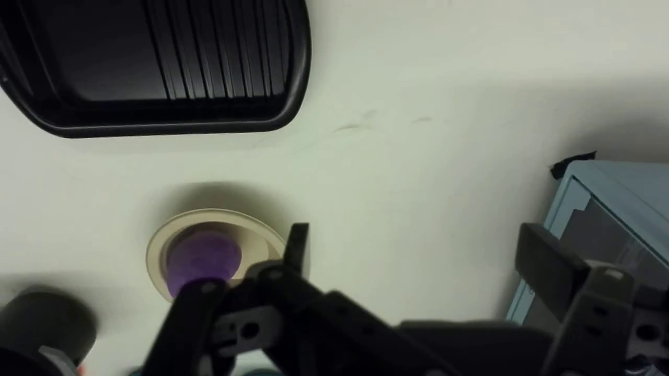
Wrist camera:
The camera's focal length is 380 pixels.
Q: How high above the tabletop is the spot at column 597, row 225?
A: 9.4 centimeters.
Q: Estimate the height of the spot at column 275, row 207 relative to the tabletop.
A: 0.0 centimeters.
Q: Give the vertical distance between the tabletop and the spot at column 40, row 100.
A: 1.6 centimeters.
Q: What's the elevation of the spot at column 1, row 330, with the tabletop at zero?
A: 6.7 centimeters.
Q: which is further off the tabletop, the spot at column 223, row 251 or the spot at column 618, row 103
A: The spot at column 223, row 251.
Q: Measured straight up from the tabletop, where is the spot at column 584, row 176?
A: 6.3 centimeters.
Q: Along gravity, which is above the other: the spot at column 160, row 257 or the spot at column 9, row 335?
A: The spot at column 9, row 335.
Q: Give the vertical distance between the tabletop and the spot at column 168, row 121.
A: 2.3 centimeters.
